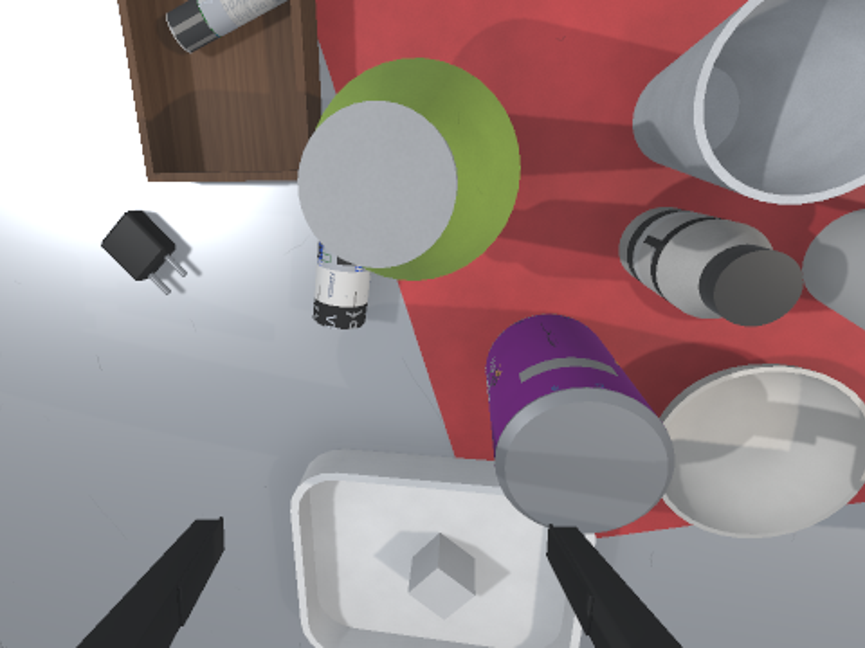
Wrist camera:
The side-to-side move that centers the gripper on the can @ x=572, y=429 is 7.8 cm right.
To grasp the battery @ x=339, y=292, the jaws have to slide left.
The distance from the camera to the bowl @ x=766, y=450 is 29.9 cm.
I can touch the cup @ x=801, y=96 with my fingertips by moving 17.7 cm right, 15.3 cm up and 8.4 cm forward.
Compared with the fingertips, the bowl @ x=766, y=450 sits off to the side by 23.6 cm right.
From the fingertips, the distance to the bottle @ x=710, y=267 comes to 16.2 cm.
